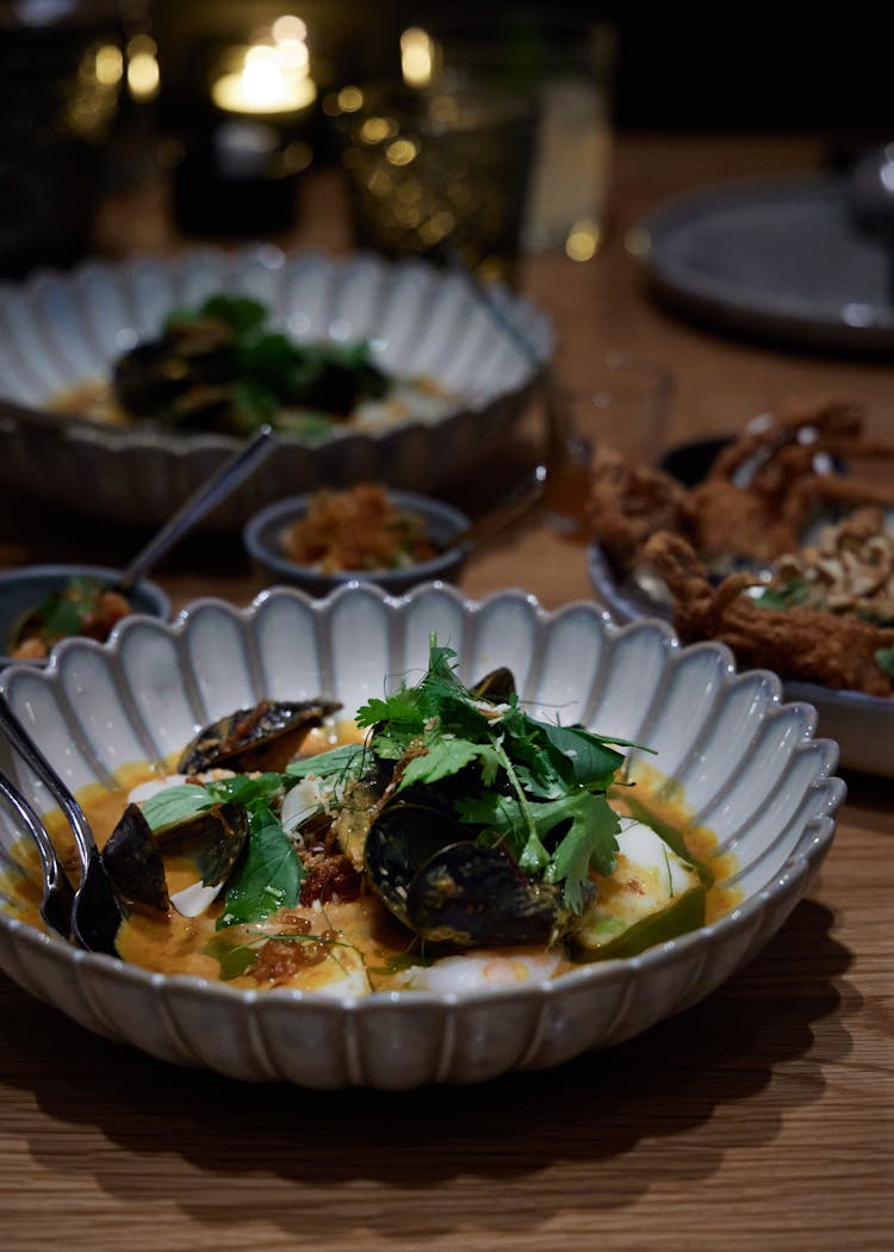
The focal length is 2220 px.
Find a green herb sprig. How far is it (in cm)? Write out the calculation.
Position in the image: (504, 773)
Opposite edges: (395, 693), (615, 850)
Size in the image = sqrt((615 - 395)^2 + (850 - 693)^2) = 270 px
Physical size: about 7.5 cm
Distance from the camera = focal length * physical size / size in the image = 2220 * 7.5 / 270 = 61.7 cm
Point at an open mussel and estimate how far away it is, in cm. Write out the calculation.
Position in the image: (453, 880)
Opposite edges: (368, 832), (551, 935)
Size in the image = sqrt((551 - 368)^2 + (935 - 832)^2) = 210 px
Physical size: about 5.6 cm
Distance from the camera = focal length * physical size / size in the image = 2220 * 5.6 / 210 = 59.2 cm
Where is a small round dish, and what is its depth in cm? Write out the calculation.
Position in the image: (391, 578)
Opposite edges: (246, 549), (471, 544)
Size in the image = sqrt((471 - 246)^2 + (549 - 544)^2) = 225 px
Physical size: about 8.4 cm
Distance from the camera = focal length * physical size / size in the image = 2220 * 8.4 / 225 = 82.9 cm
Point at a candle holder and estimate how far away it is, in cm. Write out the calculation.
Position in the image: (248, 142)
Opposite edges: (216, 234), (293, 19)
Size in the image = sqrt((293 - 216)^2 + (234 - 19)^2) = 228 px
Physical size: about 13.9 cm
Distance from the camera = focal length * physical size / size in the image = 2220 * 13.9 / 228 = 135.3 cm
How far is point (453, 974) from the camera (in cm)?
59.5
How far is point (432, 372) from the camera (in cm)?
105.5
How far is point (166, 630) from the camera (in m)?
0.724
